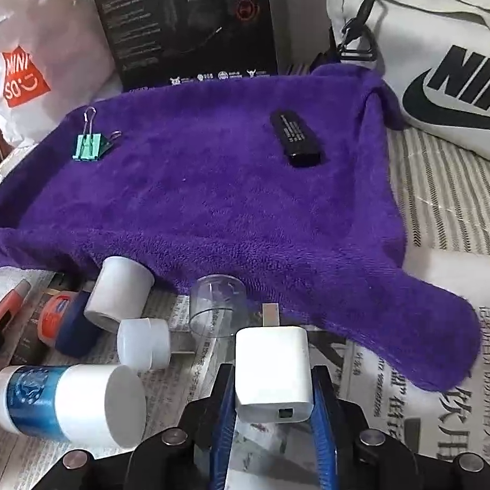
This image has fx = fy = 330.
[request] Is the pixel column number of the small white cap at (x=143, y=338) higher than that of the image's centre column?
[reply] no
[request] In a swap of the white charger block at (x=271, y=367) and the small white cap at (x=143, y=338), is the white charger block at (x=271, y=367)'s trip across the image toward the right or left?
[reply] left
